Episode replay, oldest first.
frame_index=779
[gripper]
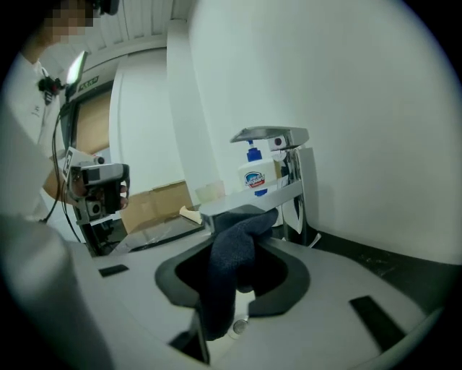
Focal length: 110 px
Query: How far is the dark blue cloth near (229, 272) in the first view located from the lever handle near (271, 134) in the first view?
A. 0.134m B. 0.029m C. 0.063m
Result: A.
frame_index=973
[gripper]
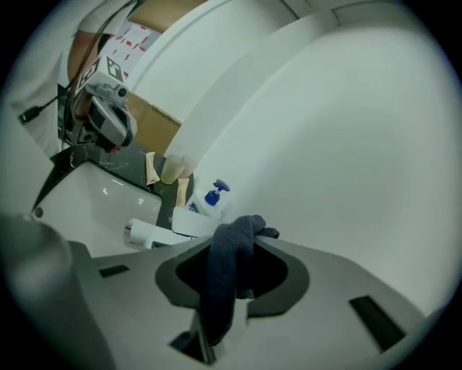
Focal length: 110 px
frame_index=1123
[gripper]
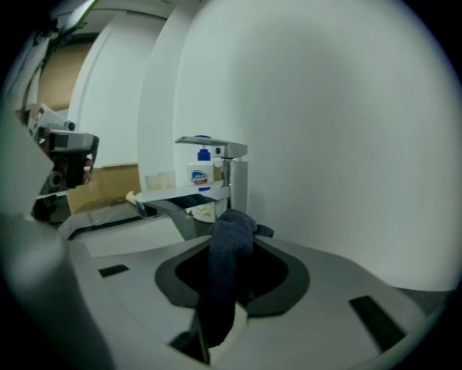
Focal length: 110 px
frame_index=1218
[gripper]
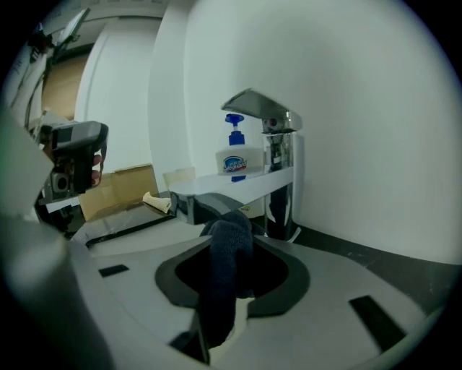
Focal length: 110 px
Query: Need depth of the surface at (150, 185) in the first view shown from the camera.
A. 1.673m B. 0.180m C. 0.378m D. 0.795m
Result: D.
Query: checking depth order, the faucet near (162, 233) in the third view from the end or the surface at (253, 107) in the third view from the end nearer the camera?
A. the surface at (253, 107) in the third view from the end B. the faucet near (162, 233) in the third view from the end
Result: B.
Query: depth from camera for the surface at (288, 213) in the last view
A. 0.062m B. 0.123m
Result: B.
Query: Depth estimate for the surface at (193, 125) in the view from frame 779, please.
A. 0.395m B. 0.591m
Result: B.
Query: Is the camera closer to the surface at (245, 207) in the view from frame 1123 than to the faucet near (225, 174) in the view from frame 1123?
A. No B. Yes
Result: A.
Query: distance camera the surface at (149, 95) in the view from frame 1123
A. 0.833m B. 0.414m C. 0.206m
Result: B.
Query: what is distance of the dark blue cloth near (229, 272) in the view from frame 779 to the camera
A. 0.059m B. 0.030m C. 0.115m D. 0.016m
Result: A.
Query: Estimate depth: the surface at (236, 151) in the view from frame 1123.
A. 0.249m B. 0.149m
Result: B.
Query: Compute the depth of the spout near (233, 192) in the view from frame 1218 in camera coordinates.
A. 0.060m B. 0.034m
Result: A.
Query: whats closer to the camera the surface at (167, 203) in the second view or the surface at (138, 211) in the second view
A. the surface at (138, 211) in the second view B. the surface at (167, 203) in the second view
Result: A.
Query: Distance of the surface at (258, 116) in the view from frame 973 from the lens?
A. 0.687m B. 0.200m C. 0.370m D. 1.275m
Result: C.
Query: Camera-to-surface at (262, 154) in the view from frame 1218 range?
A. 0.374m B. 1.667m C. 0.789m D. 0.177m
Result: D.
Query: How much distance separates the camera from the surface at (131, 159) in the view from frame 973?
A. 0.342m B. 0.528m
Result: A.
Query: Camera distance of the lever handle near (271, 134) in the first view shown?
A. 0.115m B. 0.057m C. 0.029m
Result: A.
